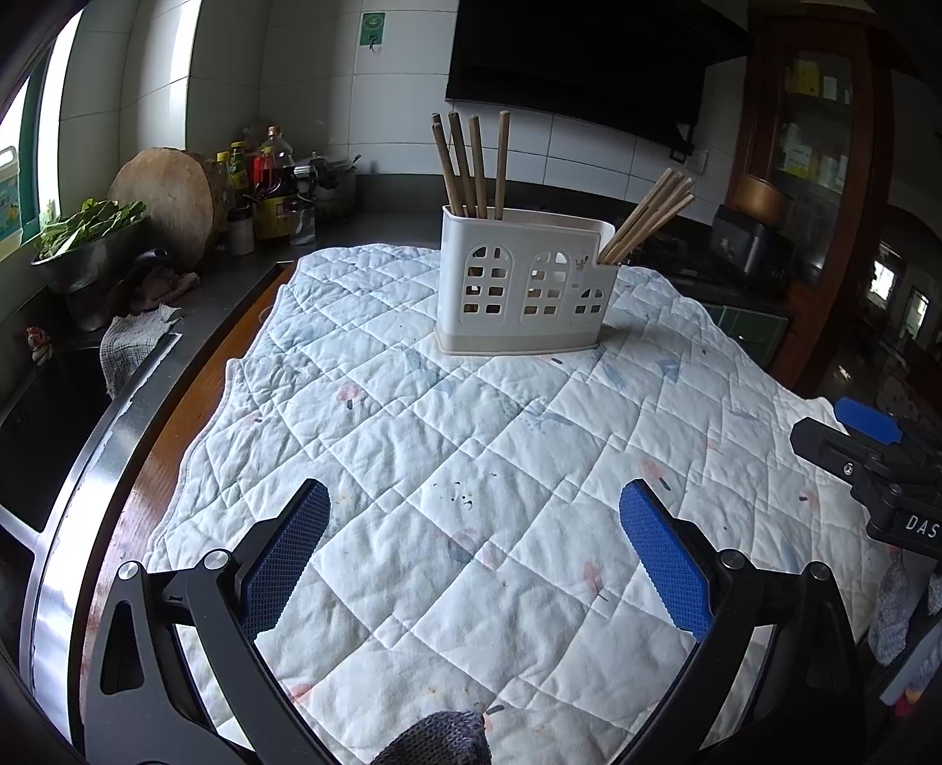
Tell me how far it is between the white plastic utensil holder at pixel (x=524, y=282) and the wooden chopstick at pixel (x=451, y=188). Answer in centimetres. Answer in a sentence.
It's about 12 cm.
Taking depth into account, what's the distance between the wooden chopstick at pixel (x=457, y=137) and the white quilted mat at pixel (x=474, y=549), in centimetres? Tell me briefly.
Looks like 29 cm.
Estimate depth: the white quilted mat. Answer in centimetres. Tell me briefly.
Roughly 21 cm.
